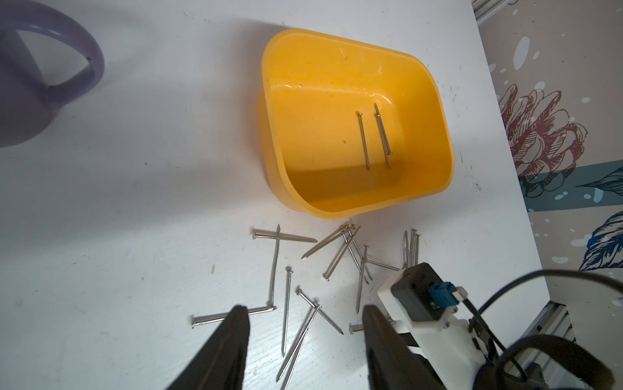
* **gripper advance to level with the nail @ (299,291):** 95 mm
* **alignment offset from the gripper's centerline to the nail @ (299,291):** Left: 9 mm / down: 101 mm
